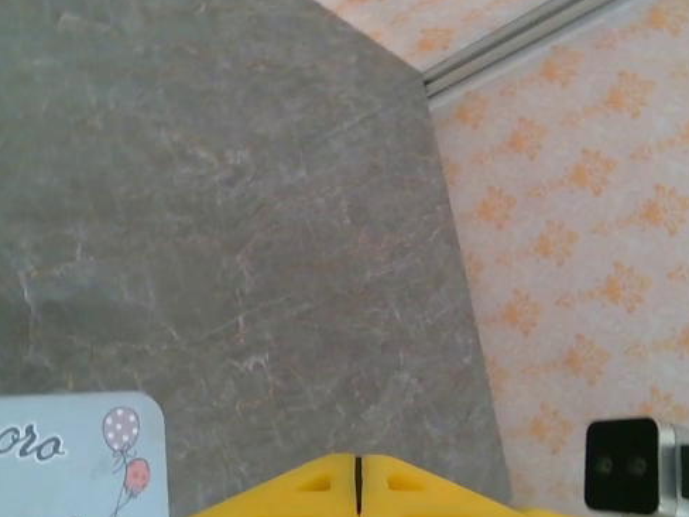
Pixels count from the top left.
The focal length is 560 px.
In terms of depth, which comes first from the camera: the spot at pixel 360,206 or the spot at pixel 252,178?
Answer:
spot at pixel 252,178
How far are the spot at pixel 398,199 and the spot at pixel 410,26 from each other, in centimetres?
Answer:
23.6
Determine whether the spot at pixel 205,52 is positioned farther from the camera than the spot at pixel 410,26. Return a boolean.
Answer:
False
